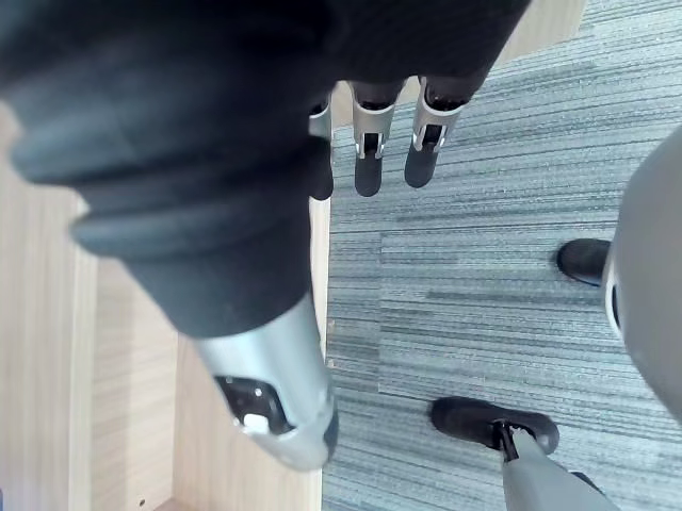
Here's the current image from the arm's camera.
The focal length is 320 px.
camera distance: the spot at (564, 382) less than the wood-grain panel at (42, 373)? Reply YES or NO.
NO
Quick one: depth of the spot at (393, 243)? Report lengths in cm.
It's roughly 63.1 cm from the lens.
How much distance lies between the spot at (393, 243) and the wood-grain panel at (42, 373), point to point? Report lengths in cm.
Roughly 53.2 cm.
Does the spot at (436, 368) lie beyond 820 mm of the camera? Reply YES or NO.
NO
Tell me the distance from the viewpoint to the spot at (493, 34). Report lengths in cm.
It's about 6.3 cm away.
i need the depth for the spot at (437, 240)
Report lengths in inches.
Approximately 23.4 in.
